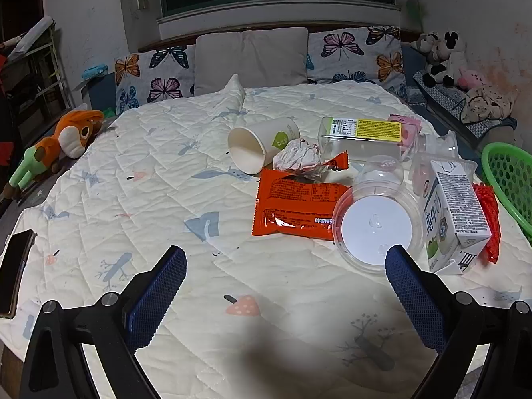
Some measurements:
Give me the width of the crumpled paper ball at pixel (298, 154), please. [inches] 2.1 inches
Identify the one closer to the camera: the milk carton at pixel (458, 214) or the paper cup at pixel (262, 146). The milk carton
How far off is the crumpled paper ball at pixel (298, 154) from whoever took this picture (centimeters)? 28.4 centimeters
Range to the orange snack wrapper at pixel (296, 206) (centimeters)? 25.3 centimeters
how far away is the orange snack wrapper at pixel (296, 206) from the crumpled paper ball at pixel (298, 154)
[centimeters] 6.4 centimeters
